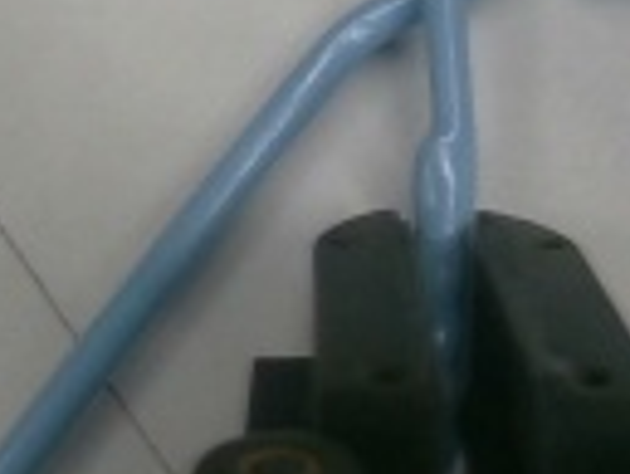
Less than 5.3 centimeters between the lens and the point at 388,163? No.
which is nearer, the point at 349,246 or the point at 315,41 The point at 349,246.
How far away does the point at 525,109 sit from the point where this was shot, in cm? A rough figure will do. 11 centimeters.
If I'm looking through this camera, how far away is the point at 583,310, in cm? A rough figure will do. 8 centimeters.
